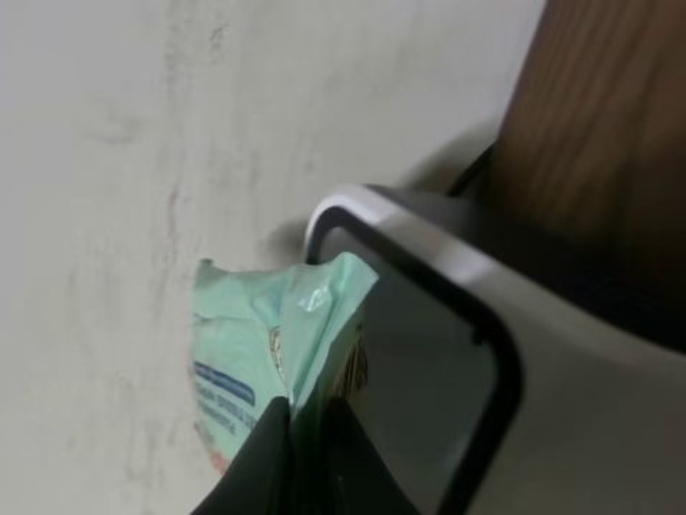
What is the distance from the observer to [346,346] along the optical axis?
92mm

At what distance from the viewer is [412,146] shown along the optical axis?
0.21 metres

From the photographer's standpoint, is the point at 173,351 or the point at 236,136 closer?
the point at 236,136

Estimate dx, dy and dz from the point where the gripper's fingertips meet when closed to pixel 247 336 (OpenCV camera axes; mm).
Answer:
(-15, -14, 23)

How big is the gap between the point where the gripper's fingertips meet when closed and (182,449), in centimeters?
20.4

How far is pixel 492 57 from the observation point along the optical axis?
20.0 centimetres

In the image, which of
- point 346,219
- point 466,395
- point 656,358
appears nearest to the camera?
point 656,358

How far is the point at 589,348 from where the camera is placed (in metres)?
0.09

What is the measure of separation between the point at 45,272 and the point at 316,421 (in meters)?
0.17

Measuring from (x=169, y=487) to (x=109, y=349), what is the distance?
4.32 inches

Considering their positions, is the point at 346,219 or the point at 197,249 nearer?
the point at 346,219

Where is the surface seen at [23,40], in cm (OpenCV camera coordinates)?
(-11.4, -7.7, 15.4)

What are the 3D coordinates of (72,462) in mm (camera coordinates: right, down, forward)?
(-154, 117, 249)

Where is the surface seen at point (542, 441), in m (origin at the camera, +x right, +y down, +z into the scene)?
(0.039, 0.036, 0.094)

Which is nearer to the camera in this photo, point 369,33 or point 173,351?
point 369,33

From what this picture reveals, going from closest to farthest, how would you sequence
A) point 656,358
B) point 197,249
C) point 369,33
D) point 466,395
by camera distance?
point 656,358 → point 466,395 → point 369,33 → point 197,249

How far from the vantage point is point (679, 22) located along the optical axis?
5.53 inches

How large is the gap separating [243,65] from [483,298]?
13.2 cm

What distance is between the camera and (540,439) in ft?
0.31

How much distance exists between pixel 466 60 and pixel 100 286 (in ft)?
0.62

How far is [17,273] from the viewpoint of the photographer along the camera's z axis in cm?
19.2

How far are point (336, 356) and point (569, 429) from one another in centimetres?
4.5

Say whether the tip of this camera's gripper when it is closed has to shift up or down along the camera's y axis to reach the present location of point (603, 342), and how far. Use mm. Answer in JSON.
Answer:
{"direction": "up", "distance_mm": 19}

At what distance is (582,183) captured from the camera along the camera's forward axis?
168mm

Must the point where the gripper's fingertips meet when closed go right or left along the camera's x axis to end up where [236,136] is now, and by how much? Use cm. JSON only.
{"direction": "left", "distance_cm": 3.5}

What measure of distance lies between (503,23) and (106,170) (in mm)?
173

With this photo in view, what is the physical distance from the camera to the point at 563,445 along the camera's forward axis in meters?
0.09
